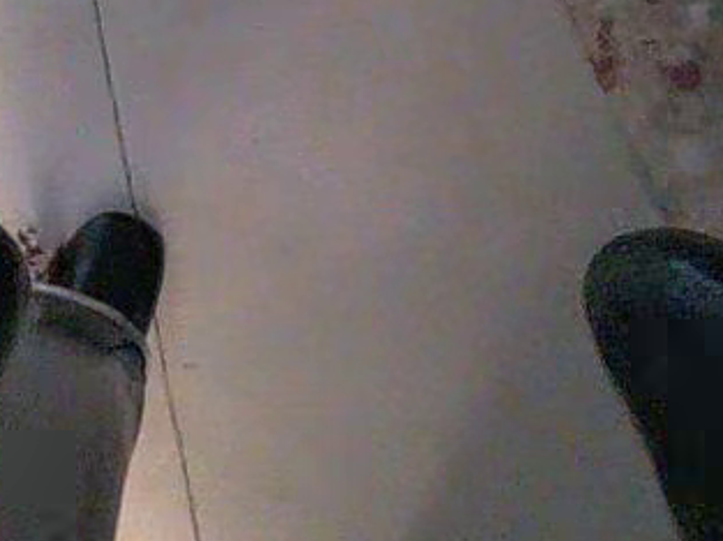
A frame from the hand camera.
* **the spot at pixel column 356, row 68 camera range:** 0.63 metres
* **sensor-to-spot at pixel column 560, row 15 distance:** 0.66 metres
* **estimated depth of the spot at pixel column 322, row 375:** 0.65 metres
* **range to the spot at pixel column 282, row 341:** 0.64 metres
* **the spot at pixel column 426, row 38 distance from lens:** 0.64 metres
